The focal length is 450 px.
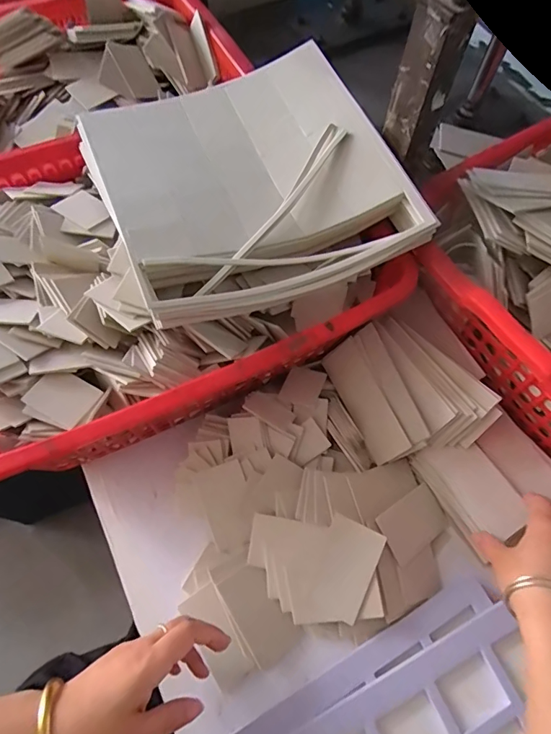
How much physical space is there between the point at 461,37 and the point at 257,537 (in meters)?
0.481

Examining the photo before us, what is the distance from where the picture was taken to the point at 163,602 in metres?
0.458

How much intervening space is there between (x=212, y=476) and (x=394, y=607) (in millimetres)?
223

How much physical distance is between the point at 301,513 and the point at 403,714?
0.642ft

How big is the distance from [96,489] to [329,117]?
0.474 m

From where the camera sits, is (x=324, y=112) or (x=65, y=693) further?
(x=324, y=112)

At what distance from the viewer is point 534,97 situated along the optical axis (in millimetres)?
719

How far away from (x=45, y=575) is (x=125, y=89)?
1.119 metres

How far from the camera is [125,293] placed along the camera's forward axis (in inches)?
16.28

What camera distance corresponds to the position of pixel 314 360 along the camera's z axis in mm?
539

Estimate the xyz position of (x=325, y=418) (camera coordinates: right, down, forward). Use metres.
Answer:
(0.056, 0.058, 0.502)

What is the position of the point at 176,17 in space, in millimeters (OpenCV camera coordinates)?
(-147, -517, 660)

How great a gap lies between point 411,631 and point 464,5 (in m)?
0.540

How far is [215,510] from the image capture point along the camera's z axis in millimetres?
482

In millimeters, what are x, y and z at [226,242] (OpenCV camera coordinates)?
(-45, -114, 411)

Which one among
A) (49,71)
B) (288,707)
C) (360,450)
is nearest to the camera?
(288,707)

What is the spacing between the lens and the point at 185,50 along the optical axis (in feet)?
2.207

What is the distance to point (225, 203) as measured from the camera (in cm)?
42.7

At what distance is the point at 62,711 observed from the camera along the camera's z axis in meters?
0.325

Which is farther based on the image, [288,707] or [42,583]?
[42,583]

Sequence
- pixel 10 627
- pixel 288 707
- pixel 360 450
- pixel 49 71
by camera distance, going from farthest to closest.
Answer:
pixel 10 627 → pixel 49 71 → pixel 360 450 → pixel 288 707

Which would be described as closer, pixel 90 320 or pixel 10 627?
pixel 90 320

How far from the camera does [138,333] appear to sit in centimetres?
43.4
